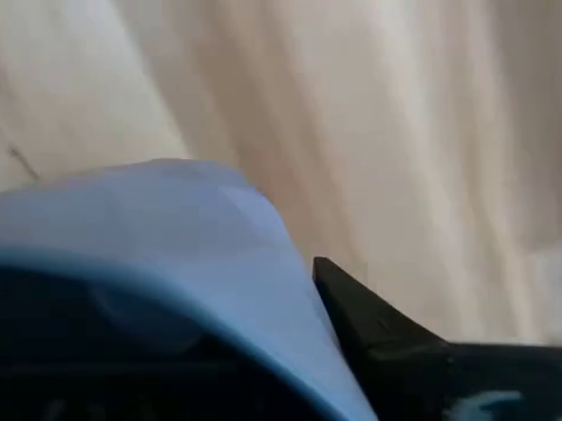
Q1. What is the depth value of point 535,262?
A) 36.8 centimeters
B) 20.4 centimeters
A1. B

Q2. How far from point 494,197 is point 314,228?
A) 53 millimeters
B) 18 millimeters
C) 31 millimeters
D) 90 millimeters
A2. D

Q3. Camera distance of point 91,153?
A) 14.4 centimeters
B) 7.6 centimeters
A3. A

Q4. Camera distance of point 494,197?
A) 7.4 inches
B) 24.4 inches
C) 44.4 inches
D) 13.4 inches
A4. A

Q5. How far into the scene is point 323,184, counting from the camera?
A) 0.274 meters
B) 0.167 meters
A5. B

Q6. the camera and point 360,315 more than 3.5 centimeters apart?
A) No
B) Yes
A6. B

